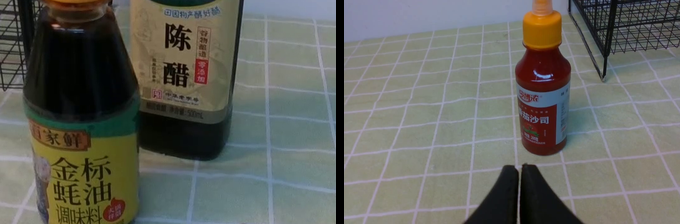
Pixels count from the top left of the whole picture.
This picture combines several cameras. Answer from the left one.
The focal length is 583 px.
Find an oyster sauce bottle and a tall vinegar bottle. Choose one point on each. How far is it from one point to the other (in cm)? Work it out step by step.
Oyster sauce bottle: at (81, 123), depth ~ 27.7 cm
Tall vinegar bottle: at (184, 20), depth ~ 33.4 cm
Difference across the image ~ 7.5 cm
Depth difference = 33.4 - 27.7 = 5.7 cm
Total distance = sqrt(difference across the image**2 + depth difference**2) = sqrt(7.5**2 + 5.7**2) = 9.4 cm
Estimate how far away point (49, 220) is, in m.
0.318
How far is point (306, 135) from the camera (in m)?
0.426
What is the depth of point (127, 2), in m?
0.585
